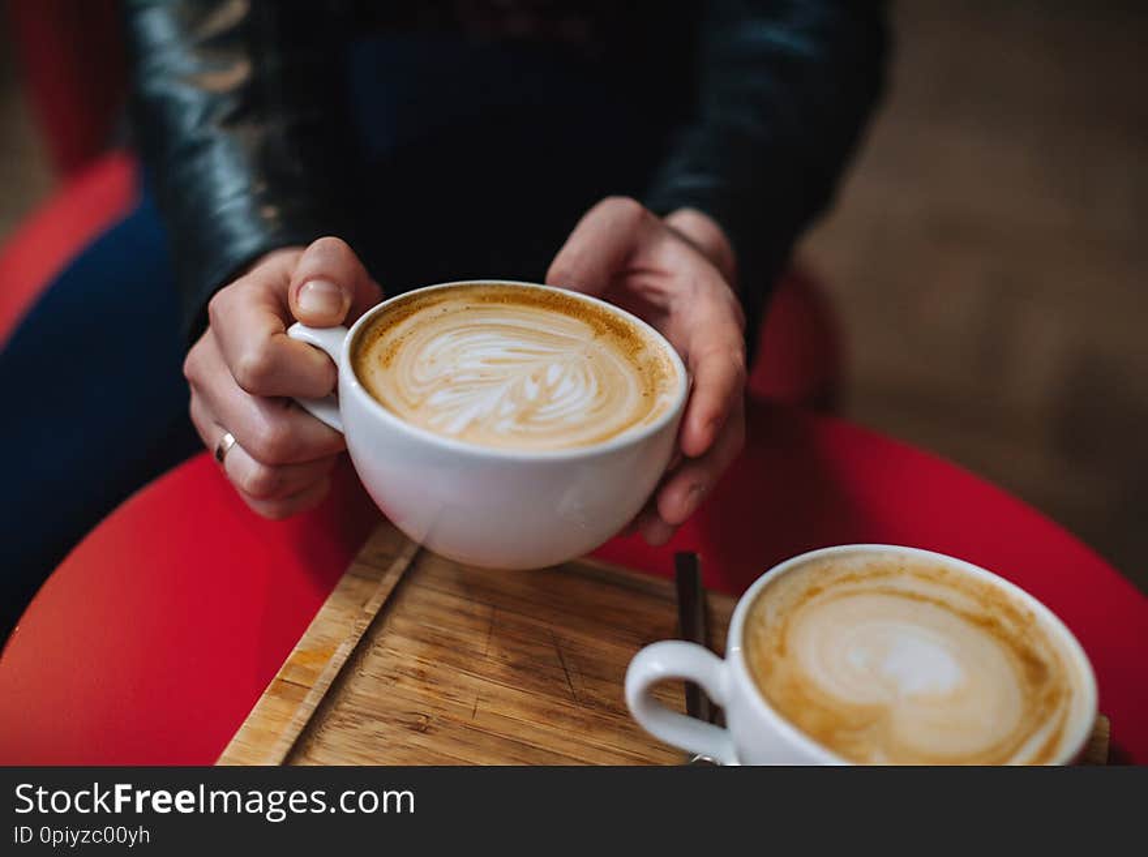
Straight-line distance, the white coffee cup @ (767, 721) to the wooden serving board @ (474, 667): 12.5cm.
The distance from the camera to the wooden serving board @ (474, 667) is 53.3cm.
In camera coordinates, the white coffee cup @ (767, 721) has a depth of 44.3cm.
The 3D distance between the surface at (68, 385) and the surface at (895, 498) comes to 36.8cm.
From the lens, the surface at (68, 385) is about 72.0cm away.
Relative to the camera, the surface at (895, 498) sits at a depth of 64.4cm.
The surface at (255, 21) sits 73.5cm from the camera.
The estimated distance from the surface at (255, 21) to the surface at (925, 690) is 45.4cm.
